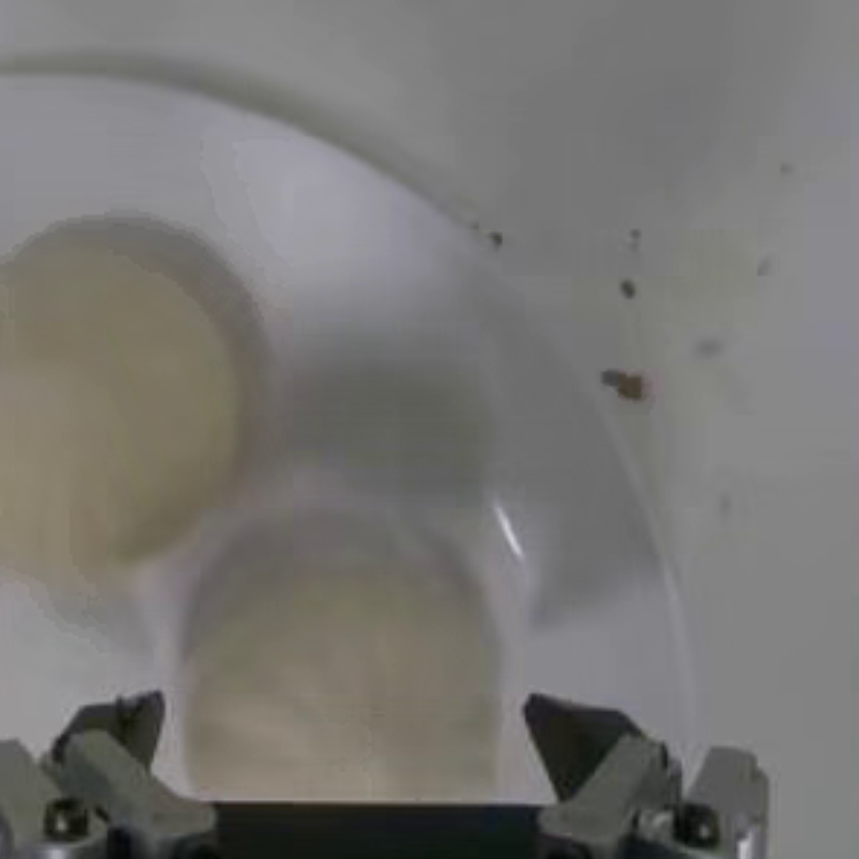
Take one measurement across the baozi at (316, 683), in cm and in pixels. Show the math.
True size ≈ 8.3 cm
Edges: (190, 683), (494, 683)
Size in the image = 494 - 190 = 304 px
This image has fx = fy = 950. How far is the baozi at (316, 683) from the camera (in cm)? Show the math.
Depth = focal length · true size / size in the image = 950 · 8.3 / 304 = 25.9 cm
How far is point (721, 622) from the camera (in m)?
0.281
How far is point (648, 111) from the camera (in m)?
0.292
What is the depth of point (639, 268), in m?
0.287
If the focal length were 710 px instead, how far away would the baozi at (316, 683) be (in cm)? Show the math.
Depth = focal length · true size / size in the image = 710 · 8.3 / 304 = 19.4 cm
